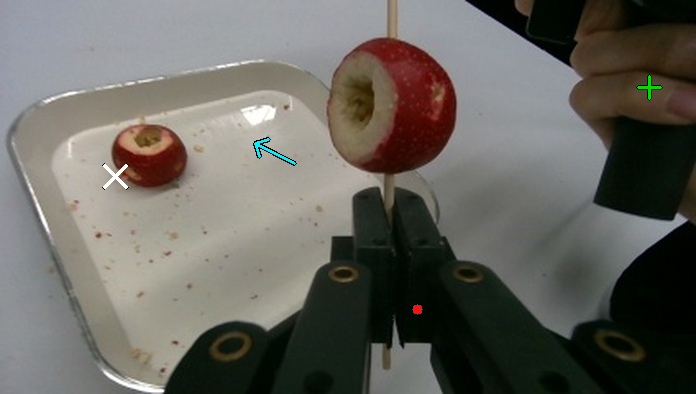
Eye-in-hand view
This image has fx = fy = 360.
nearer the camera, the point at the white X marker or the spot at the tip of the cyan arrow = the point at the white X marker
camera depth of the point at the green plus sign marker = 10.8 cm
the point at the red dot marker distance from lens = 7.3 cm
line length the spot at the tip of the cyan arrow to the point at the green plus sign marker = 16.7 cm
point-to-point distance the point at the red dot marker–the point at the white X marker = 15.1 cm
